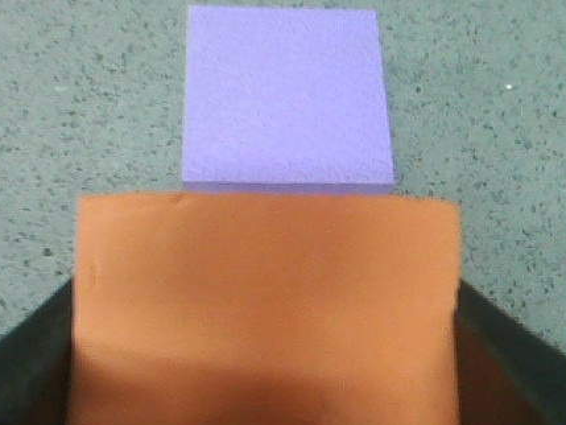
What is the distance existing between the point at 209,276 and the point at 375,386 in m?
0.029

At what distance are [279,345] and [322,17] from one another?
13.3 cm

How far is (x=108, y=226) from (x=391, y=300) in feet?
0.141

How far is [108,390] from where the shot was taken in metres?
0.092

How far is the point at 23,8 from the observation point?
0.857 feet

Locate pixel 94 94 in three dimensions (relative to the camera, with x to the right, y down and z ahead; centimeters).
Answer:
(-7.4, -4.6, 25.0)

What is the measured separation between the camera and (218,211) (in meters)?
0.096

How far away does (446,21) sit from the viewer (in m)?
0.277

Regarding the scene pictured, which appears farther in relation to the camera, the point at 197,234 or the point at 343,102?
the point at 343,102

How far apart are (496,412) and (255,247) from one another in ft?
0.126

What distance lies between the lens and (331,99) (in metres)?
0.190

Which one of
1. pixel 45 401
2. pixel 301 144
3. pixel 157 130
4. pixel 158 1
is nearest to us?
pixel 45 401

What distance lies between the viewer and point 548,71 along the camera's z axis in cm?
27.2

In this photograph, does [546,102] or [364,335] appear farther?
[546,102]

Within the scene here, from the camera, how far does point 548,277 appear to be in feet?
0.785

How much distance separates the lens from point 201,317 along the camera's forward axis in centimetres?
9.4

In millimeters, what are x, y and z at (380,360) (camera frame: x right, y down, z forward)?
(14, 21, 97)

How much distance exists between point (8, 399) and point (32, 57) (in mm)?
208

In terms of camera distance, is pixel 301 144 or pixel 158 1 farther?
pixel 158 1

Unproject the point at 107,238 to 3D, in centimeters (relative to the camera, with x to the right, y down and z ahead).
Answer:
(-2.6, 0.4, 9.4)

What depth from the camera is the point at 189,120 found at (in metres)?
0.183

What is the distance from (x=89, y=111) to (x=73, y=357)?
172 mm

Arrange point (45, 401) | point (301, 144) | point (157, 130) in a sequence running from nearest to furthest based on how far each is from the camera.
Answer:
point (45, 401) < point (301, 144) < point (157, 130)
